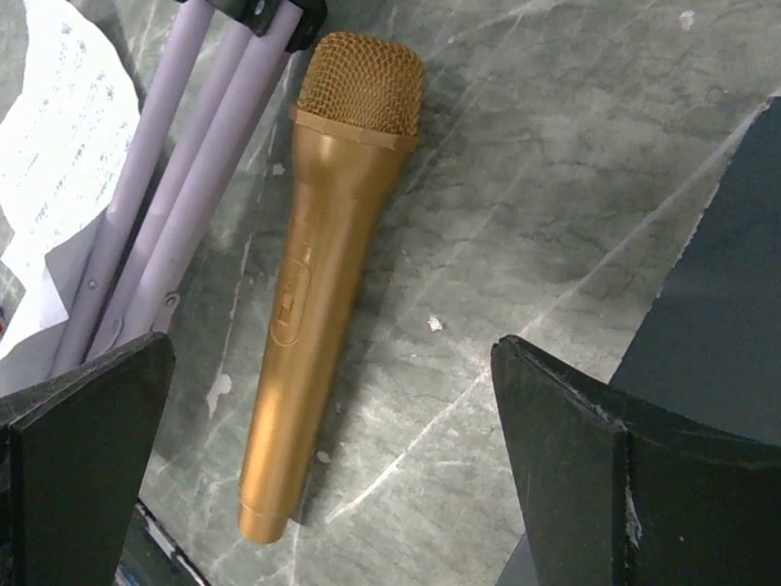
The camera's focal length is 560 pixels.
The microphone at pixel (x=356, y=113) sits 8.5 cm from the gripper's fingertips.
